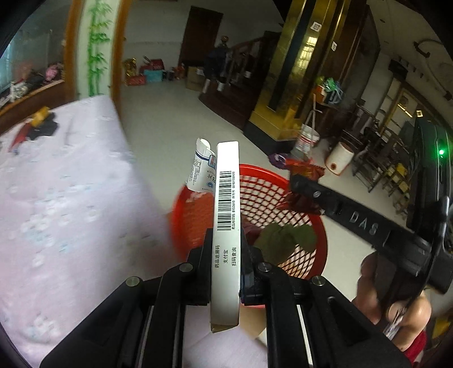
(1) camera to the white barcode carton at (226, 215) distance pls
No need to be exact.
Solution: 4 inches
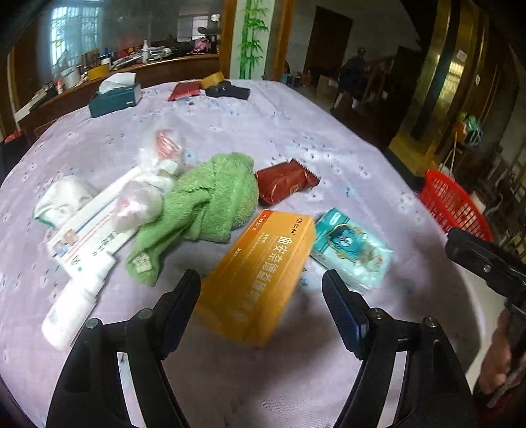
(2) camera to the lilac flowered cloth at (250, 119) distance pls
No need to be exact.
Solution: 14 inches
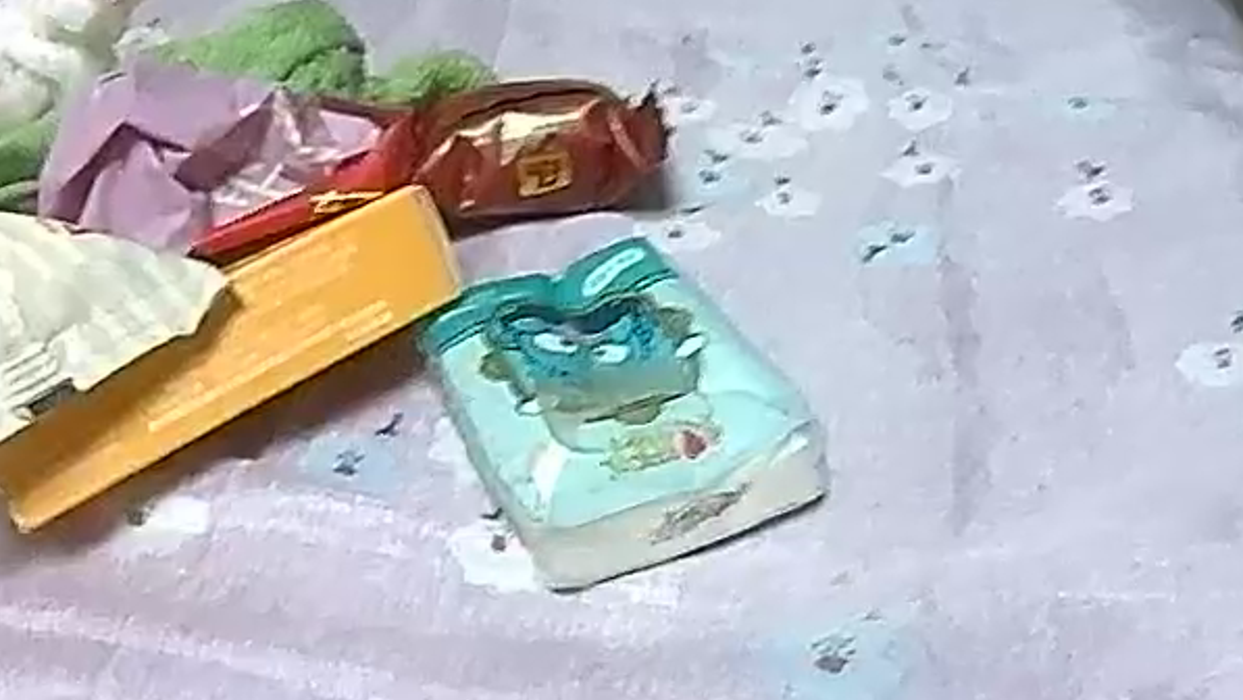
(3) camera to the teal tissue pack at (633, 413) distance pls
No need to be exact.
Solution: 9 inches
